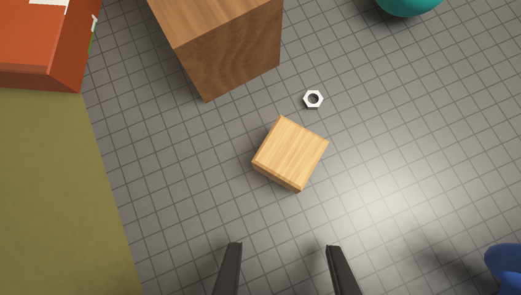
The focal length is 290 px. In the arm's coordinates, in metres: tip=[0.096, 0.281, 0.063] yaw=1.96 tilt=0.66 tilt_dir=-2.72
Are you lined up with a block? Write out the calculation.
Block: at (289, 154)
Where the gripper would land if lowered vertically: (282, 243)
Error right in the image ≈ 0.002 m
Error up in the image ≈ 0.041 m
Image right, in the arm's axes = (cos(yaw), sin(yaw)) = (cos(1.96), sin(1.96)) = (-0.379, 0.925)
Image up, in the arm's axes = (-sin(yaw), cos(yaw)) = (-0.925, -0.379)
Move = error right × image right + error up × image up = 0.002 × (-0.379, 0.925) + 0.041 × (-0.925, -0.379) = (-0.039, -0.014) m
New position = tip + move = (0.096, 0.281) + (-0.039, -0.014) = (0.057, 0.267) m
Distance to move = √((-0.039)² + (-0.014)²) = 0.041 m
Lined up (within 0.02 m)? 0.041 ≥ 0.02, so no
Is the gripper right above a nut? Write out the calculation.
Nut: at (312, 94)
Where the gripper would land if lowered vertically: (282, 243)
Error right in the image ≈ 0.016 m
Error up in the image ≈ 0.080 m
Image right, in the arm's axes = (cos(yaw), sin(yaw)) = (cos(1.96), sin(1.96)) = (-0.379, 0.925)
Image up, in the arm's axes = (-sin(yaw), cos(yaw)) = (-0.925, -0.379)
Move = error right × image right + error up × image up = 0.016 × (-0.379, 0.925) + 0.080 × (-0.925, -0.379) = (-0.080, -0.016) m
New position = tip + move = (0.096, 0.281) + (-0.080, -0.016) = (0.016, 0.265) m
Distance to move = √((-0.080)² + (-0.016)²) = 0.082 m
Lined up (within 0.02 m)? 0.082 ≥ 0.02, so no
